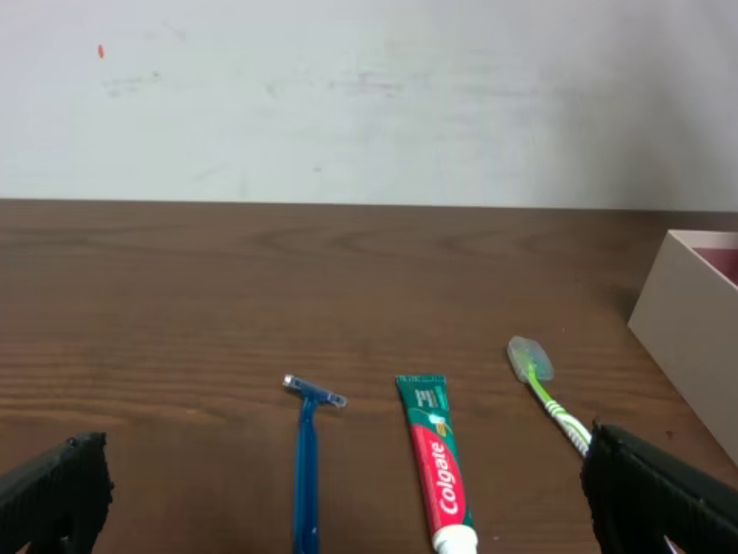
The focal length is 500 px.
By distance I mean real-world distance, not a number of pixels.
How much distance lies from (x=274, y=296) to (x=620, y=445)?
14.84 inches

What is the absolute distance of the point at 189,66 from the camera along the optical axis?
0.520 m

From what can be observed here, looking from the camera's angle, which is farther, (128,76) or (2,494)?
(128,76)

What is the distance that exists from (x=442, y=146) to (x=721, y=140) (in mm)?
348

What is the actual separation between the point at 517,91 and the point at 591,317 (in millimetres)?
276

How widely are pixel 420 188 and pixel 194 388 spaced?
390mm

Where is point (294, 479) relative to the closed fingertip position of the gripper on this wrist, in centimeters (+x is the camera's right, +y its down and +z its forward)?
(-3.6, 8.2, 18.8)

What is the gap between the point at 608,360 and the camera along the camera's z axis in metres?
0.401

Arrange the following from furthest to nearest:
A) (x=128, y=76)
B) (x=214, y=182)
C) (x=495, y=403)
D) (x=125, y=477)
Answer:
(x=214, y=182), (x=128, y=76), (x=495, y=403), (x=125, y=477)

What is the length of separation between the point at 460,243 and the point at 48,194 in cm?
49.2

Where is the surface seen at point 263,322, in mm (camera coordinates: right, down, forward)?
(-87, 37, 407)

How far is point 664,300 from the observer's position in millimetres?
391

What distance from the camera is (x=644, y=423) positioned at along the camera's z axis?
0.345m

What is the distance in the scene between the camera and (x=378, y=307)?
0.441 metres

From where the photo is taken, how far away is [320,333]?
401 mm

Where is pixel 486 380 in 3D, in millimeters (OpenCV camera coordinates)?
(85, 75, 369)

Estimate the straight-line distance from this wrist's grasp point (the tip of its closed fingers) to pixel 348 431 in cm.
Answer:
23.1

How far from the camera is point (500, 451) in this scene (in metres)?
0.314

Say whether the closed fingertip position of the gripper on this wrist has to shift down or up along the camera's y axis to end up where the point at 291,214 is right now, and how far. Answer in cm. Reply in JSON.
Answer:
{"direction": "up", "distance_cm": 10.8}

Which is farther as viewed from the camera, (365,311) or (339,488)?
(365,311)

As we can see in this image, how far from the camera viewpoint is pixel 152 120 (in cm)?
54.5

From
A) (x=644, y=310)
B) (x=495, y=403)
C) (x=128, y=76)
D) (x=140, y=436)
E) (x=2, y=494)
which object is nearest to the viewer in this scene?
(x=2, y=494)

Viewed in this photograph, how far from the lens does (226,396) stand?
33.2 centimetres

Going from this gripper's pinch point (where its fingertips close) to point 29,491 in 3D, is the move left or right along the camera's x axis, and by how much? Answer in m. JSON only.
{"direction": "left", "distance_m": 0.042}

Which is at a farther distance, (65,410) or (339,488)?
(65,410)

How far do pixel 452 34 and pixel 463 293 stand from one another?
279mm

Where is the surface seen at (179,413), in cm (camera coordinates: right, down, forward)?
(-12.4, 8.8, 31.6)
